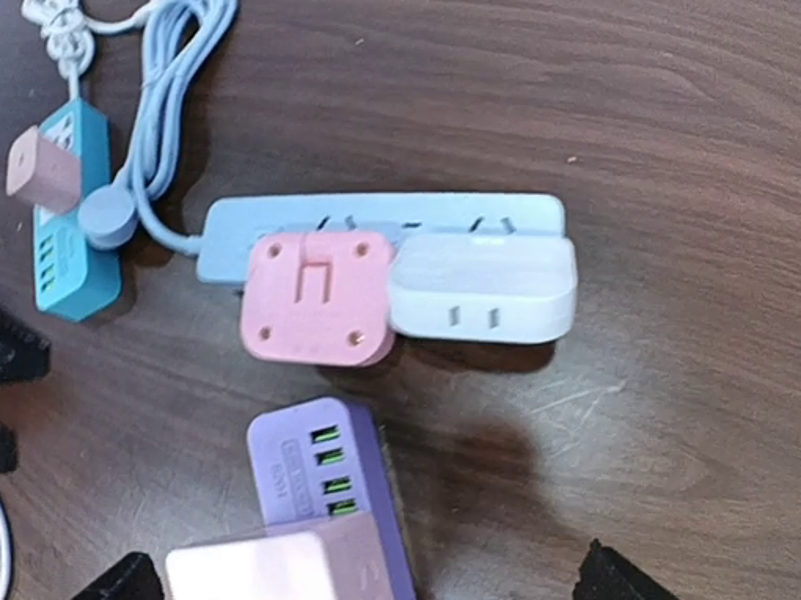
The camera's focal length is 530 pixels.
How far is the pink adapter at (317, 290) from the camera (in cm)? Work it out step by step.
Real size ≈ 5.5 cm
Endpoints: (317, 233), (317, 363)
Apparent size = 363 − 233 = 130 px
Depth = focal length × real size ÷ apparent size = 530 × 5.5 ÷ 130 = 22.4 cm
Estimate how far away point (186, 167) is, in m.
0.32
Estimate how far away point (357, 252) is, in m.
0.22
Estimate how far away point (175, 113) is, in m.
0.31
